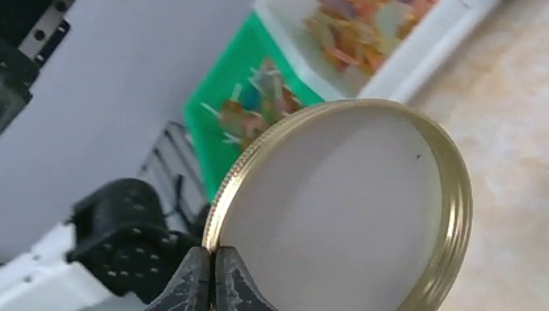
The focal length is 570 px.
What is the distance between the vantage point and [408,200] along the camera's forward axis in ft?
0.511

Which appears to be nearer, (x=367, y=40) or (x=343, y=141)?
(x=343, y=141)

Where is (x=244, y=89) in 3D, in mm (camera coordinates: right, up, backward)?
(-30, 62, -547)

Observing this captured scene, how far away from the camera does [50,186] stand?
74.4 centimetres

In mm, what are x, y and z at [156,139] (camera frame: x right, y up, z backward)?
(-164, 21, -776)

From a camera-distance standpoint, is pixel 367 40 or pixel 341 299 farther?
pixel 367 40

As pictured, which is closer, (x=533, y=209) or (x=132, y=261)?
(x=533, y=209)

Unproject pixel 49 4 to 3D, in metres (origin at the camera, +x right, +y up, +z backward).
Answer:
(-0.118, 0.079, -0.292)

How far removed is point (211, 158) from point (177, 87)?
0.291 m

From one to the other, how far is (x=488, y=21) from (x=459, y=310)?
0.199 meters

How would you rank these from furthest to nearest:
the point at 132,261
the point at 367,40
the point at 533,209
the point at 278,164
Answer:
1. the point at 367,40
2. the point at 132,261
3. the point at 533,209
4. the point at 278,164

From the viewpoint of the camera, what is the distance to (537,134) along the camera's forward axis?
342 millimetres

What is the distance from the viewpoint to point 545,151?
0.335m

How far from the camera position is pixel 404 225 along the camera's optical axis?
0.158m

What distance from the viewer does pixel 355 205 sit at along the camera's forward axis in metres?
0.152

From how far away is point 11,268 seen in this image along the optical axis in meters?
0.442

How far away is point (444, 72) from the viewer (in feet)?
1.374

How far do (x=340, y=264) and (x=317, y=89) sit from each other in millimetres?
263

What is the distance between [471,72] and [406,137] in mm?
275

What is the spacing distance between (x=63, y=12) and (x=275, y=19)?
0.728 ft

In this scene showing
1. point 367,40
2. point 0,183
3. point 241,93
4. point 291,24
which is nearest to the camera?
point 367,40

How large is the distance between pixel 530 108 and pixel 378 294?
237 mm

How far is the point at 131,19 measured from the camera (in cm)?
69.5
